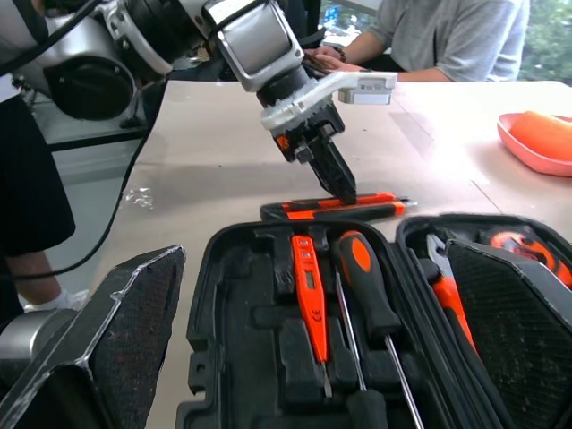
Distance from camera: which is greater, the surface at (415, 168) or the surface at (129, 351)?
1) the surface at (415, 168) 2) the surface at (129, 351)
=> 1)
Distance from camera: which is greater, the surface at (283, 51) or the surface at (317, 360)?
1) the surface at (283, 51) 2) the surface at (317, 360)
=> 1)
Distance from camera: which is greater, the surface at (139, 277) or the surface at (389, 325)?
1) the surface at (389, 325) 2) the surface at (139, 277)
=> 1)
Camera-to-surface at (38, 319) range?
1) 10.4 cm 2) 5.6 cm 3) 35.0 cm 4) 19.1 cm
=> 3)
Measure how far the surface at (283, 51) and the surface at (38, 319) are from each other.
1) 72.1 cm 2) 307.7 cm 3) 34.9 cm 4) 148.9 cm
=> 3)
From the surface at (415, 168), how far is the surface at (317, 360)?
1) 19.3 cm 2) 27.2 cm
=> 2)
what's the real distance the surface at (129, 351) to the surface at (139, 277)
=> 1.5 cm
